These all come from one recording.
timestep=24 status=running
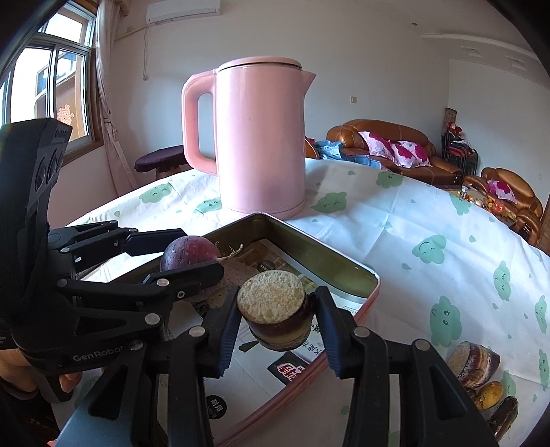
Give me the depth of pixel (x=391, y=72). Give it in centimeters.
206.8
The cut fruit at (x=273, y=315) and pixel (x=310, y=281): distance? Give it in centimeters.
11.7
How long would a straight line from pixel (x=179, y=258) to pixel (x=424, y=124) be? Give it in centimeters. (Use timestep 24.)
417.2
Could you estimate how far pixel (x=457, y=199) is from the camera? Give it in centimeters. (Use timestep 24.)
24.6
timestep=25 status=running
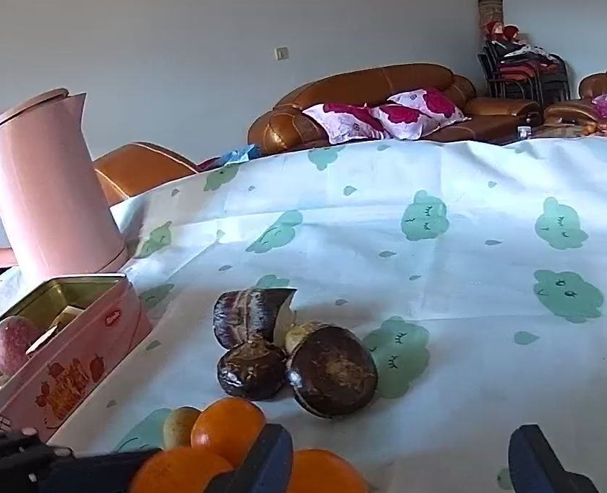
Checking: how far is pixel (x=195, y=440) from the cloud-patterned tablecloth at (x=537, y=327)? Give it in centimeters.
18.8
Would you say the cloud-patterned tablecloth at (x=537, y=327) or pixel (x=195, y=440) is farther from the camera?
cloud-patterned tablecloth at (x=537, y=327)
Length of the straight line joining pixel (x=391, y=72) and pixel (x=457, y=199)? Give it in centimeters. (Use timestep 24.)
329.8
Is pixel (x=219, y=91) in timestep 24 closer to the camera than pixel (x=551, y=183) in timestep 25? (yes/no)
yes
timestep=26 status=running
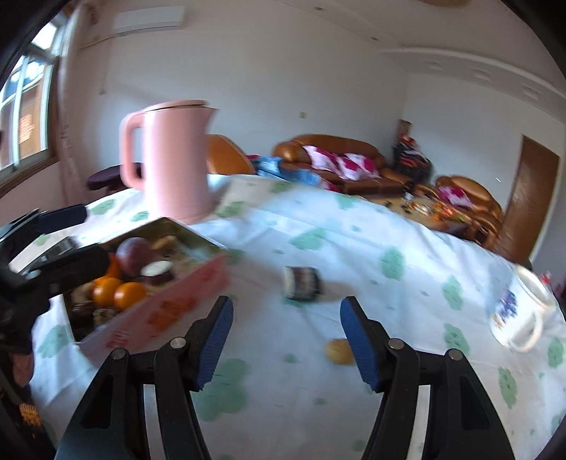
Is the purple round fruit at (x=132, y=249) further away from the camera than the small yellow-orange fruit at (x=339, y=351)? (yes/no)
yes
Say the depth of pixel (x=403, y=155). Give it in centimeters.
333.7
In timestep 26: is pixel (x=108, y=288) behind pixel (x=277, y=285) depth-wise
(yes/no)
no
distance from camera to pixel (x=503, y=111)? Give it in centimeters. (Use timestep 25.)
311.1
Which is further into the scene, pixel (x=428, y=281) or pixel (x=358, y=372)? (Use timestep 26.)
pixel (x=428, y=281)
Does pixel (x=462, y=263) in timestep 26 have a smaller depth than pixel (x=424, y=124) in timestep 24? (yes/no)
yes
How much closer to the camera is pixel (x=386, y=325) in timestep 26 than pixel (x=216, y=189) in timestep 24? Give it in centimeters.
17.1
